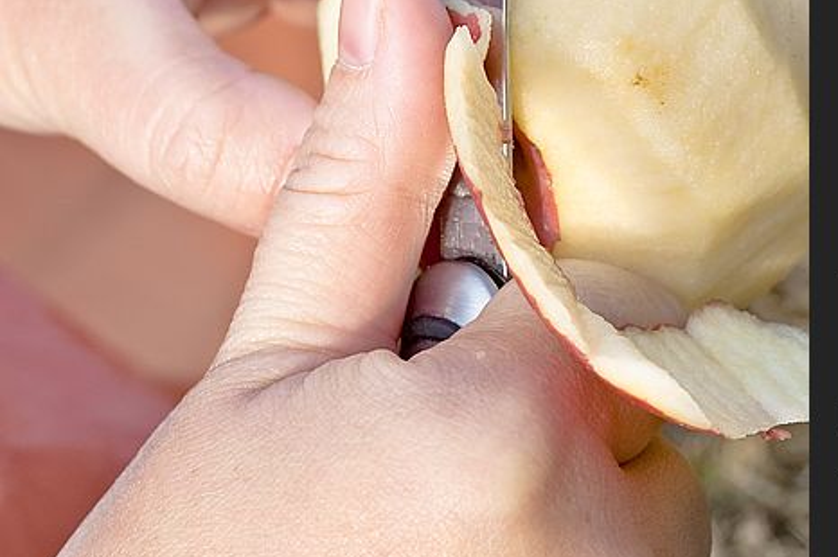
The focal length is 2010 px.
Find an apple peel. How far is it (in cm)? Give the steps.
Pixel: (632, 360)
Edge pixels: (445, 101), (772, 432)
Apparent size = √((772 − 445)² + (432 − 101)²) = 465 px
Real size ≈ 6.5 cm
Depth = focal length × real size / apparent size = 2010 × 6.5 / 465 = 28.1 cm
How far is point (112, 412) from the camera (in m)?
0.452
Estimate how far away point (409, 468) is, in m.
0.275
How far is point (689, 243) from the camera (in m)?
0.322
